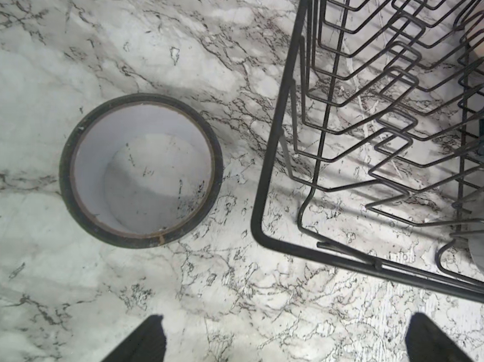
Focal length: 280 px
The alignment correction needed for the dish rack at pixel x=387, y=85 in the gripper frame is 111mm to the right and 28mm up.
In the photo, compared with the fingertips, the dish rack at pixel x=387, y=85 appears higher.
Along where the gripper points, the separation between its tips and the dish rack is 233mm.
